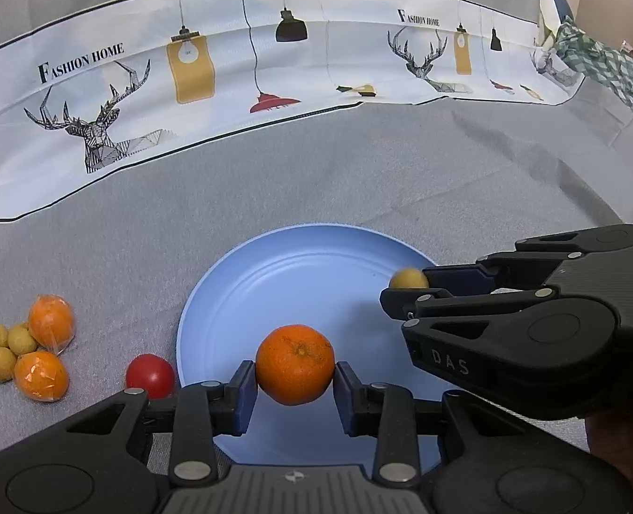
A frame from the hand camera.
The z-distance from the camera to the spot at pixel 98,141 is 39.5 cm.
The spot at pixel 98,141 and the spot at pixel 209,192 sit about 22.2 cm from each other.
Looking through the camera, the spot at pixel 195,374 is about 19.0 cm away.
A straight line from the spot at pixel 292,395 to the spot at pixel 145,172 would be 32.5 cm long.
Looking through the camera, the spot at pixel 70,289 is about 24.2 cm away.
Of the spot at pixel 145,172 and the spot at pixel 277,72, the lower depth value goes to the spot at pixel 145,172.
